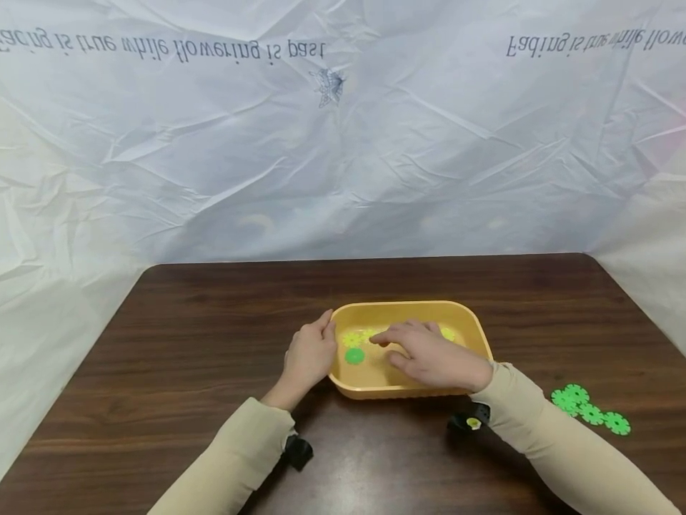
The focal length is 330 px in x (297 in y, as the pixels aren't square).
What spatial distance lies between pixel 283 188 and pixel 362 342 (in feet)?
1.05

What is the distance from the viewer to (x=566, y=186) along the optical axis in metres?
0.57

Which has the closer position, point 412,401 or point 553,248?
point 412,401

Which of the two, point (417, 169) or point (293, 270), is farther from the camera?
point (293, 270)

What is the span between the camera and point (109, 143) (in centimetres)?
51.6

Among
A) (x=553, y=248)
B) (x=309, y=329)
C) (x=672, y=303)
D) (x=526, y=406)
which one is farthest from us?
(x=553, y=248)

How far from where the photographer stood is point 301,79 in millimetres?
428

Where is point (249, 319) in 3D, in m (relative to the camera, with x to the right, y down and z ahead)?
(-0.167, 0.125, 0.617)

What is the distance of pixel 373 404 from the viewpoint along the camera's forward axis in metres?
0.49

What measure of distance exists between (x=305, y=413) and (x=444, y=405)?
201 mm

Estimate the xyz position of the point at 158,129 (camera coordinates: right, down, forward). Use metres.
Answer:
(-0.260, -0.201, 0.492)

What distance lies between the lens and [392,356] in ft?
1.41

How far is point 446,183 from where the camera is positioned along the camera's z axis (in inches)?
21.96

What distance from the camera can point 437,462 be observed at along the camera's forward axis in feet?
1.38

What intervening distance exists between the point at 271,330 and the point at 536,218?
0.57m

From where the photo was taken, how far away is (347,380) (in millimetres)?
514

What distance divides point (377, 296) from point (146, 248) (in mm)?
481

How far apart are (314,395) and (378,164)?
0.41m

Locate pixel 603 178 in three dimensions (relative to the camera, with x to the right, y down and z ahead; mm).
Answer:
(468, -158, 555)

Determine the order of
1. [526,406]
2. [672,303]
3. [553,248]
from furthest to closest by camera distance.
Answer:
[553,248], [672,303], [526,406]

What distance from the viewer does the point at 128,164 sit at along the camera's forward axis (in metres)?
0.55

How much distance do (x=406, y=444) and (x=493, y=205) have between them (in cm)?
47.0

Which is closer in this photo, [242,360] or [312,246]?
[242,360]
